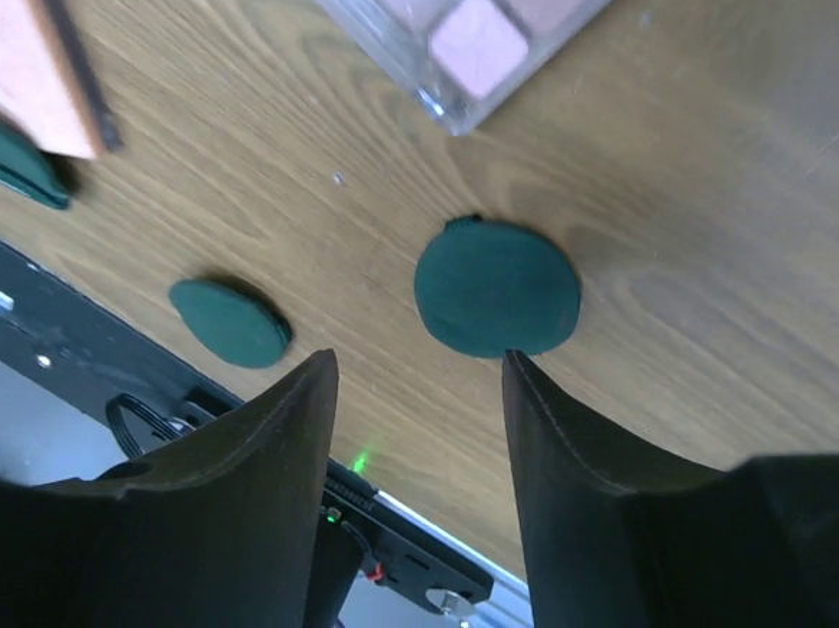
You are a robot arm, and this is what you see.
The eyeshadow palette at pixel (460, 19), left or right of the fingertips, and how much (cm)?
right by 1.1 cm
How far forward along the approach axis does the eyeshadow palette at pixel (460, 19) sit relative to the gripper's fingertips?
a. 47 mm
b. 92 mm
a
